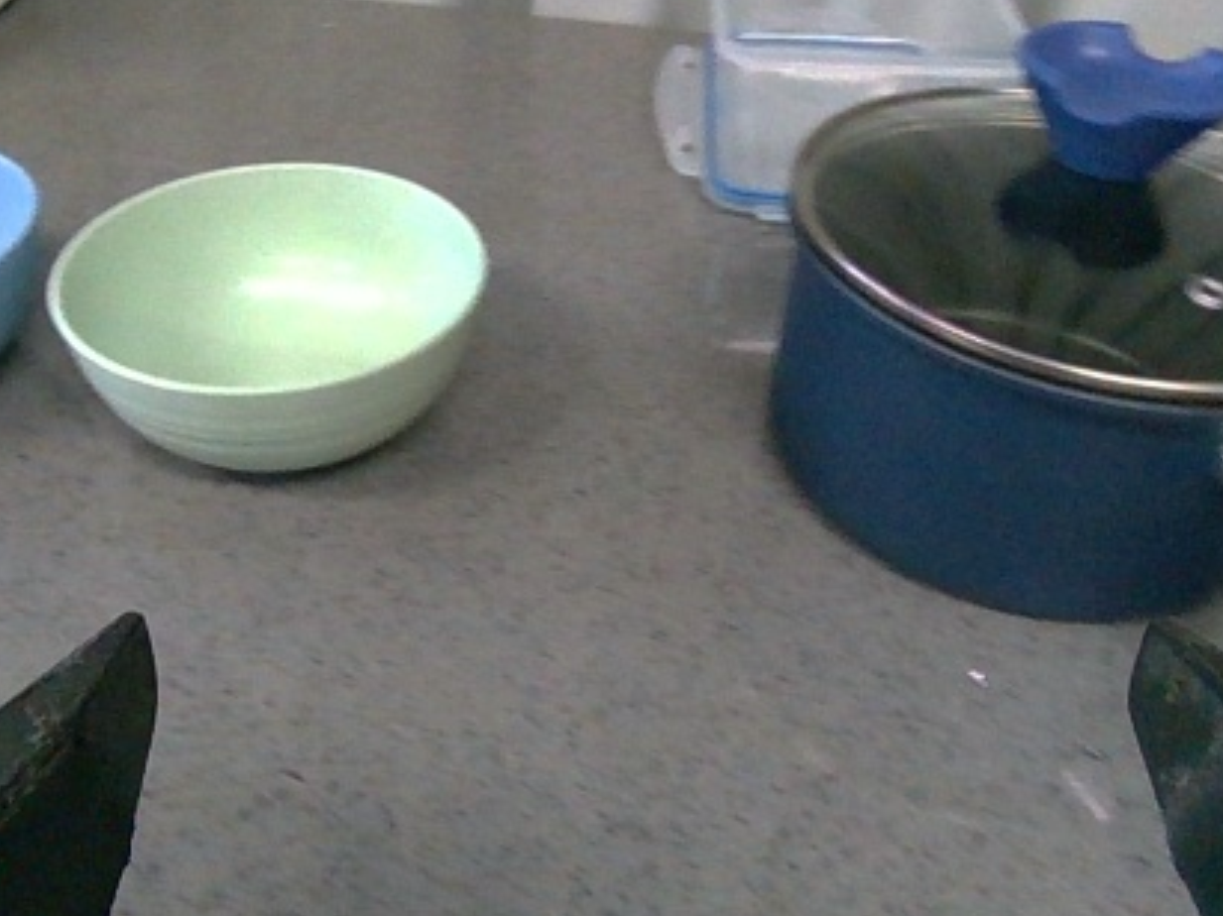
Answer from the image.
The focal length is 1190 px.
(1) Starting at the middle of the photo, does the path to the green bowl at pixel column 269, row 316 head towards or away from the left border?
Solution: Towards
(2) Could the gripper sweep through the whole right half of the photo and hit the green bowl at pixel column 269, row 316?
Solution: No
